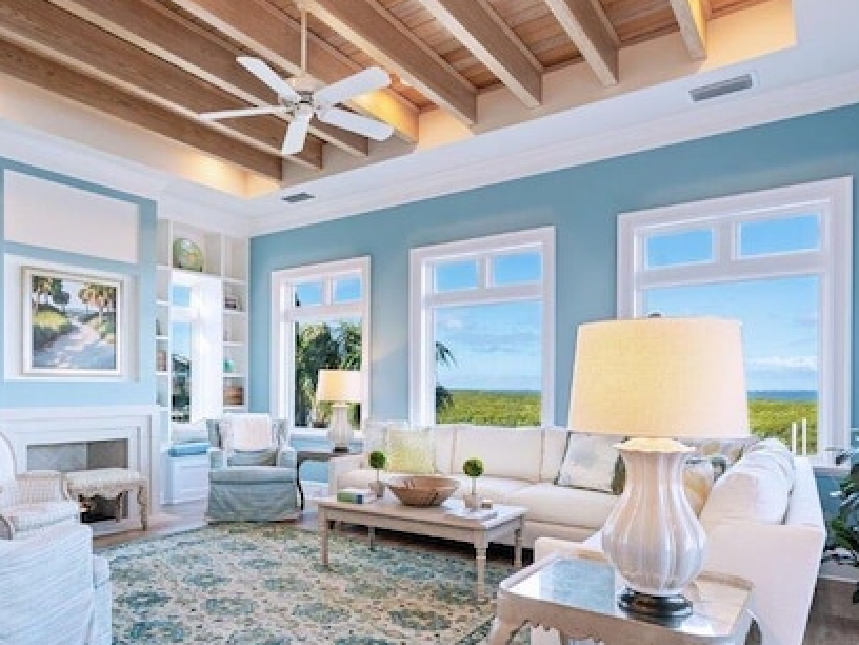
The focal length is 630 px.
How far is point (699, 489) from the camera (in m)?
2.689
